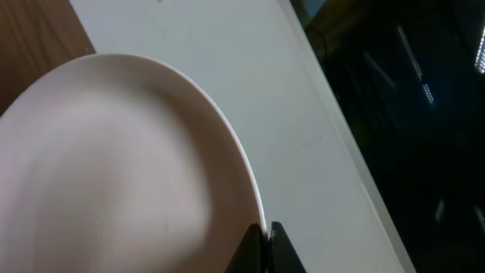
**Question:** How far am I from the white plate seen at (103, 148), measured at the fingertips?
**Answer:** 10.4cm.

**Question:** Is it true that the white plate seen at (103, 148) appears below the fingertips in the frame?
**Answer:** No.

